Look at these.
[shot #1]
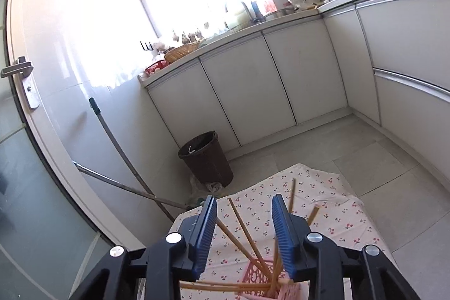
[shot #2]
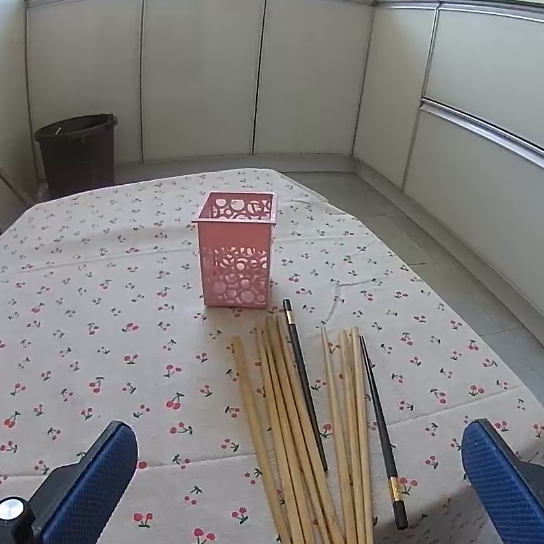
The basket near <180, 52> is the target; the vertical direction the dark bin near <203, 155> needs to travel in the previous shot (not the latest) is up.
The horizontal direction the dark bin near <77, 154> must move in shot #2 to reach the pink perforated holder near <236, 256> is right.
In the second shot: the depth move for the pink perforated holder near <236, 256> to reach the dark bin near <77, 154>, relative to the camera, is farther
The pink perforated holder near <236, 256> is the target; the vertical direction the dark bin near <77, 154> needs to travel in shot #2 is down.
